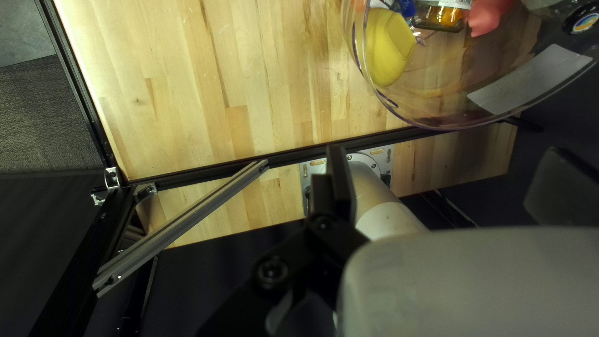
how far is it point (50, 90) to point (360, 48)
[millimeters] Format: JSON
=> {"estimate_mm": 1394}
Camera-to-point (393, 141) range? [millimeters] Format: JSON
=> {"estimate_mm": 618}
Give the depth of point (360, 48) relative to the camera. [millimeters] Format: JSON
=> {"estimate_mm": 359}
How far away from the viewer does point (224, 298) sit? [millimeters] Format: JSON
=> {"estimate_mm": 766}
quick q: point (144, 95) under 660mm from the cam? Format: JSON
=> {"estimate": true}
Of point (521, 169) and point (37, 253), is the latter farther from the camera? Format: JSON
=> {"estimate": true}
